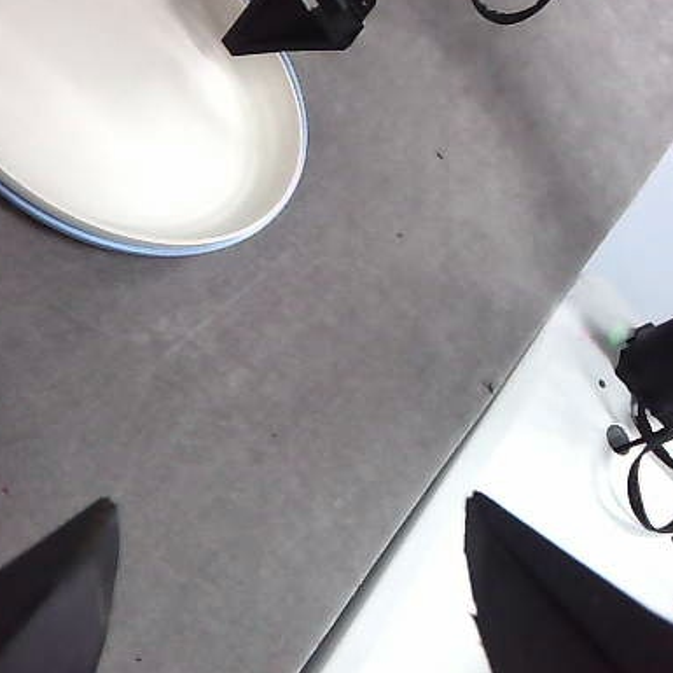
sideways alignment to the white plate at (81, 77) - Left by 11.0cm
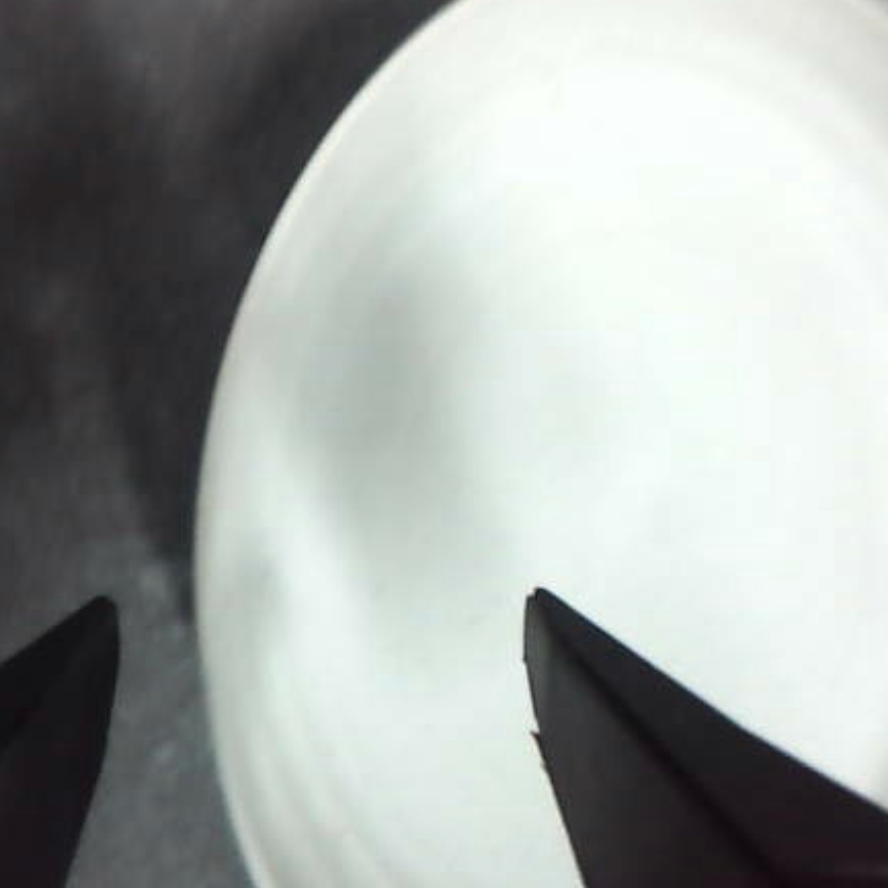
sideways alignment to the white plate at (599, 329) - Right by 5.4cm
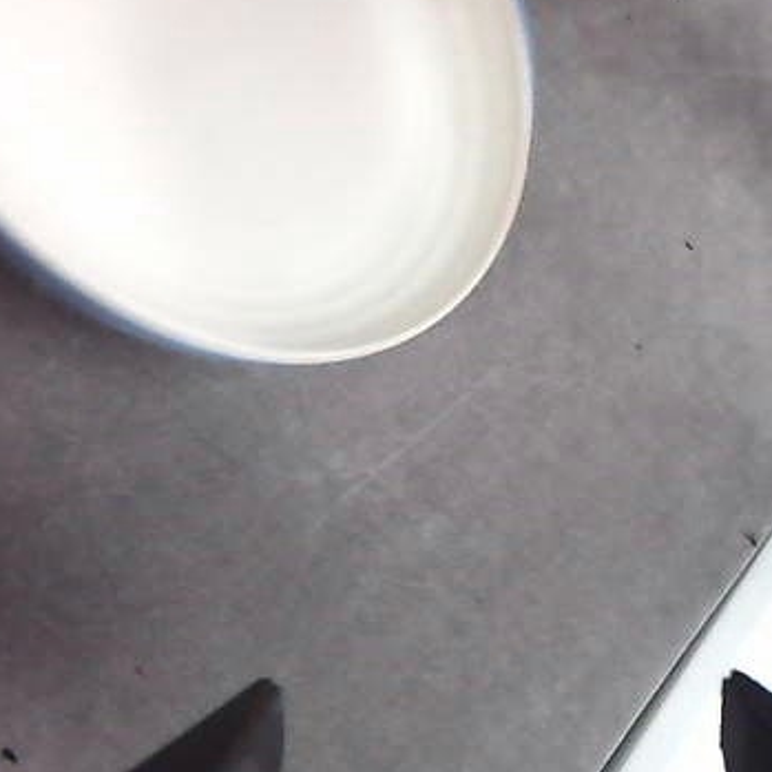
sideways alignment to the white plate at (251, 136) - Left by 8.9cm
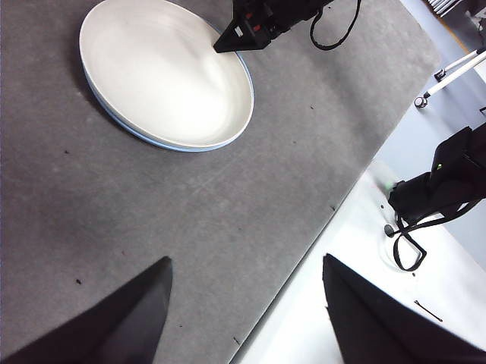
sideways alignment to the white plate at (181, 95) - Left by 8.2cm
